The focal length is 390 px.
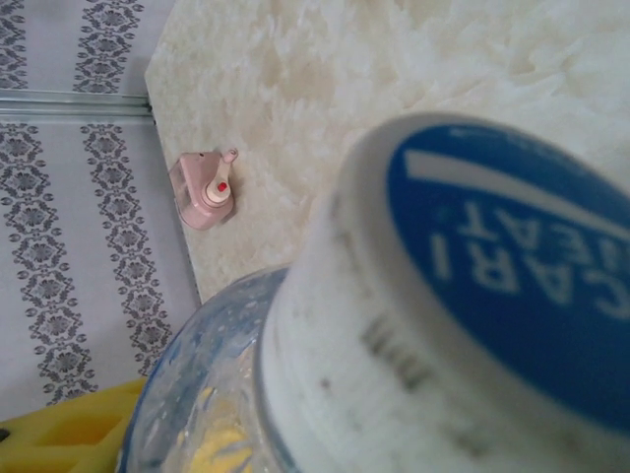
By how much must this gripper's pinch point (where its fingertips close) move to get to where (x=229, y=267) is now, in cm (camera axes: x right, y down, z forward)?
(-12.0, 0.2, 44.9)

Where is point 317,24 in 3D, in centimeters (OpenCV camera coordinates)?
(0.2, -18.2, 32.4)

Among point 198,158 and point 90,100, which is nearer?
point 198,158

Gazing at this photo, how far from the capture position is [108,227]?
26.89 inches

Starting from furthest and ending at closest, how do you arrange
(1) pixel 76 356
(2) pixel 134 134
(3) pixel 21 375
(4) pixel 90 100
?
(2) pixel 134 134, (4) pixel 90 100, (1) pixel 76 356, (3) pixel 21 375

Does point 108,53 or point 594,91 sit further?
point 108,53

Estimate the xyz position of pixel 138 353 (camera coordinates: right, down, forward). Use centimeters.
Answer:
(-30.7, 19.5, 66.8)

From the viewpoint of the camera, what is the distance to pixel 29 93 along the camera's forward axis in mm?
624

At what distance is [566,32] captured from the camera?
0.625 ft

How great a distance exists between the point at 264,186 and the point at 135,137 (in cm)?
44.5

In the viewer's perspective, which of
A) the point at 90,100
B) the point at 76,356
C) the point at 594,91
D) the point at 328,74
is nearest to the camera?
the point at 594,91

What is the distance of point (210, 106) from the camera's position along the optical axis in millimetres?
501

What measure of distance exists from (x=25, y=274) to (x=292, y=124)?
513 mm

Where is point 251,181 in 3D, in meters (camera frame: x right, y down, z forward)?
(-0.075, -0.069, 0.455)

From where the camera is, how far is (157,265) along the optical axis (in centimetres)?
71.7

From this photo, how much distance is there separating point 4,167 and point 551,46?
744mm

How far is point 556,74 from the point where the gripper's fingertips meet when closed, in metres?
0.20

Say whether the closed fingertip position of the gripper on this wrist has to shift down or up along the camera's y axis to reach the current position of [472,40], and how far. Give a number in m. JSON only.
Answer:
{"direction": "up", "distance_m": 0.153}

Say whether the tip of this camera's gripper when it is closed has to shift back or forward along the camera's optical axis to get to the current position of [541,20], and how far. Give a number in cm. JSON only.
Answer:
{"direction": "forward", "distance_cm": 10.5}

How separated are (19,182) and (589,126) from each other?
750 millimetres

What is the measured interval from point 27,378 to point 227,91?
1.699ft

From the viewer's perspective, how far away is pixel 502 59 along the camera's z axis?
0.22 m

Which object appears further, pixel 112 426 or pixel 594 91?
pixel 594 91

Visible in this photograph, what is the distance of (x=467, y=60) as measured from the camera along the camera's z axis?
23.2cm

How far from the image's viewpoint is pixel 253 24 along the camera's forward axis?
0.39 metres

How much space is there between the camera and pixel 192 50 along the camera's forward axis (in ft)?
1.68

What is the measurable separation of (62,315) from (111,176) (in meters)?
0.26
